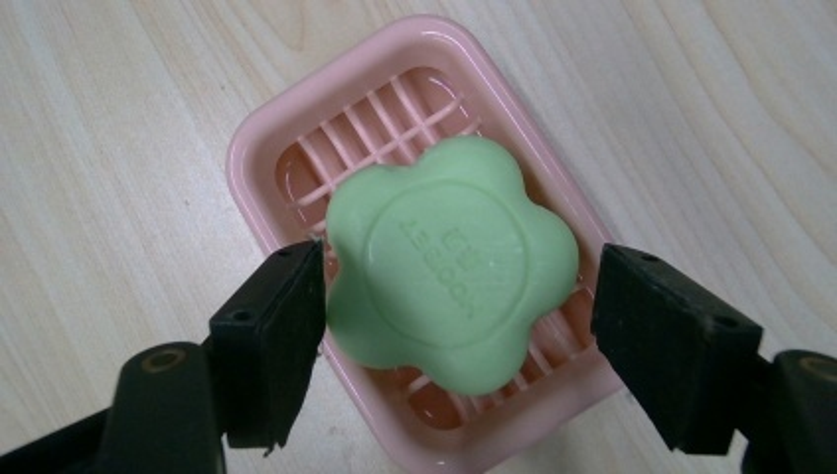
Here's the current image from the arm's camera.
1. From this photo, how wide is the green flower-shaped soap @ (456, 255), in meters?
Just about 0.059 meters.
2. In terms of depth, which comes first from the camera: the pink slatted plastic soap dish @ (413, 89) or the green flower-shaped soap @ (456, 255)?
I'd say the green flower-shaped soap.
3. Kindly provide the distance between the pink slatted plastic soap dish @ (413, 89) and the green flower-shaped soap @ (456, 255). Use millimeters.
~64 millimeters
